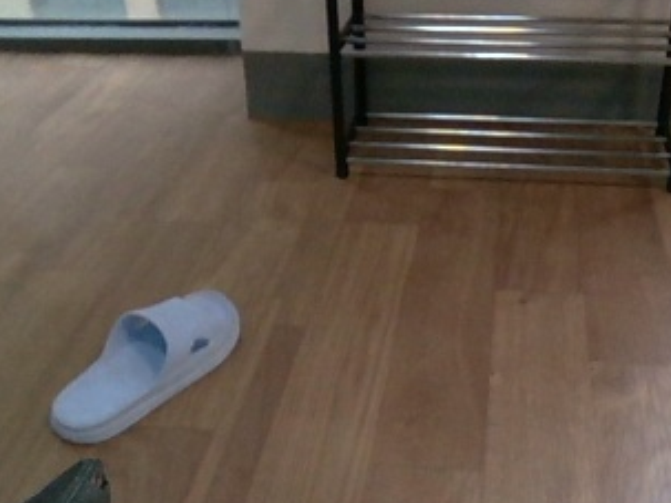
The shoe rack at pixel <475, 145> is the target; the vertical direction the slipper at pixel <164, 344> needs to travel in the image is up.
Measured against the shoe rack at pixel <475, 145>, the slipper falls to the left in the image.
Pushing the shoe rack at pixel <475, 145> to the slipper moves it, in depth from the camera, closer
